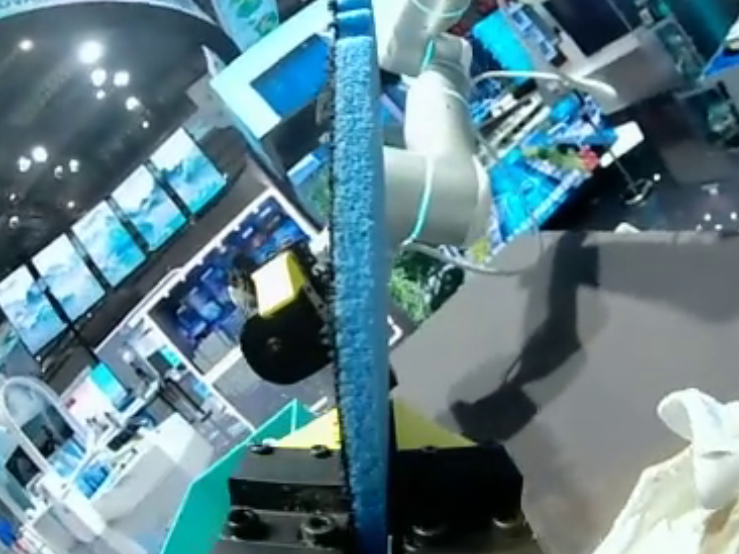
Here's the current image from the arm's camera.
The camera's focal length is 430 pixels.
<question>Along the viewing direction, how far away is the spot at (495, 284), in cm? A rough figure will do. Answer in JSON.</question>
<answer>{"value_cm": 89}</answer>
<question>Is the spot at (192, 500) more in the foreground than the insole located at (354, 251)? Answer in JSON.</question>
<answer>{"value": false}</answer>
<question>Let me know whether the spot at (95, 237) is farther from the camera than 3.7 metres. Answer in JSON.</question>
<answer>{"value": true}</answer>
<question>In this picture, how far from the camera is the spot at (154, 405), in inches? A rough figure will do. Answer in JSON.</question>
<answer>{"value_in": 233}</answer>
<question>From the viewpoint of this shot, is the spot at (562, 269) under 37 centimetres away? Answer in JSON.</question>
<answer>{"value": false}</answer>
